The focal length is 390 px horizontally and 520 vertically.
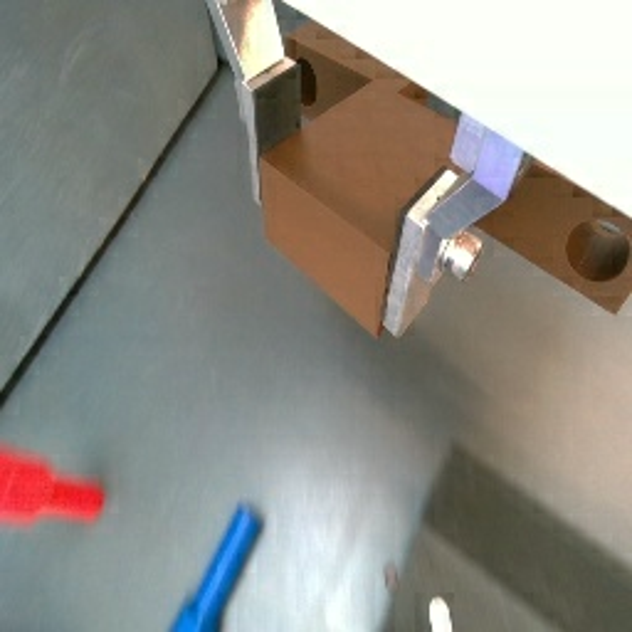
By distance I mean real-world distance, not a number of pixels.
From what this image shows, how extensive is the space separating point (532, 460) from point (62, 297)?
324 millimetres

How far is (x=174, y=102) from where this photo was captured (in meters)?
0.325

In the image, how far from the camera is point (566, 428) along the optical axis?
21.3 centimetres

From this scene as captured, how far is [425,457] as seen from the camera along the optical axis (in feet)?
0.720

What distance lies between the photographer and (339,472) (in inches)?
8.84

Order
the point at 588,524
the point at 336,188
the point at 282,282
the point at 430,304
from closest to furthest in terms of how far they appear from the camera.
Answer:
the point at 336,188 < the point at 588,524 < the point at 430,304 < the point at 282,282

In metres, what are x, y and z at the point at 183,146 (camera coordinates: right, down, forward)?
(-0.107, -0.111, 0.330)

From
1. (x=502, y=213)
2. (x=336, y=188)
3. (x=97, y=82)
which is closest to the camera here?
(x=336, y=188)

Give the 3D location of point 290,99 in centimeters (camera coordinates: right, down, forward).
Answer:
(-0.7, -6.6, 15.5)

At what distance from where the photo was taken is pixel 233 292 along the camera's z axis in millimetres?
275

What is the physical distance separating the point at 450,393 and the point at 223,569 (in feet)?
0.483

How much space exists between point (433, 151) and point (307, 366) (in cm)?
12.8

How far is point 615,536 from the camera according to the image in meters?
0.193

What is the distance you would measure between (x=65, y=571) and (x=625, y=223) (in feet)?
1.024

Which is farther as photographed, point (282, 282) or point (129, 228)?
point (129, 228)

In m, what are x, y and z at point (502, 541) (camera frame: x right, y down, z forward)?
(0.101, 0.087, 0.199)

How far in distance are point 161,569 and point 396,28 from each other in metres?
0.235

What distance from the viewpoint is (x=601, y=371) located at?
22.0 cm

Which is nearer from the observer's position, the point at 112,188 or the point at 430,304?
the point at 430,304

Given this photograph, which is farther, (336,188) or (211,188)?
(211,188)

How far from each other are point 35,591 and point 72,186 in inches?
8.11

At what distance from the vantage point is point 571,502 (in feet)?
0.661

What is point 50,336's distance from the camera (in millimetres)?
288
